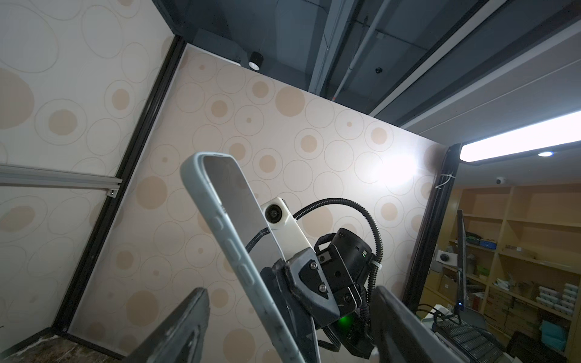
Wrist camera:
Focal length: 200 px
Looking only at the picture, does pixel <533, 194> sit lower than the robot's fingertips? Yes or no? No.
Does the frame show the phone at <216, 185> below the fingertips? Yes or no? No.
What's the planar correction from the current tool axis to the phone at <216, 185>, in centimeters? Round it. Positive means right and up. -4, 4
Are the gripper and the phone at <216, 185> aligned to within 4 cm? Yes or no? No.
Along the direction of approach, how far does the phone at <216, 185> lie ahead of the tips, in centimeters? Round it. 3
